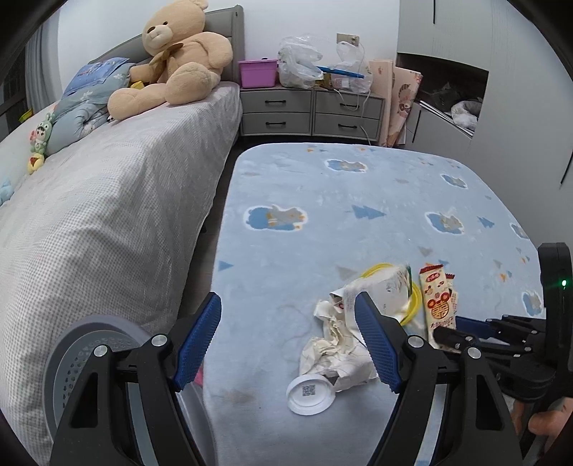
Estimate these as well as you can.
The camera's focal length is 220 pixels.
(1) In the actual world, the spot at pixel x=361, y=271 is how far from the bed at x=107, y=186 (centimeters)? Number only.
Solution: 45.5
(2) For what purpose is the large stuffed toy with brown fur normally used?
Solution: Play, comfort or decoration
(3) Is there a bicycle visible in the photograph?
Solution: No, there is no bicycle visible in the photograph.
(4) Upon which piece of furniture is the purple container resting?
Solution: The purple container is on top of the grey chest of drawers.
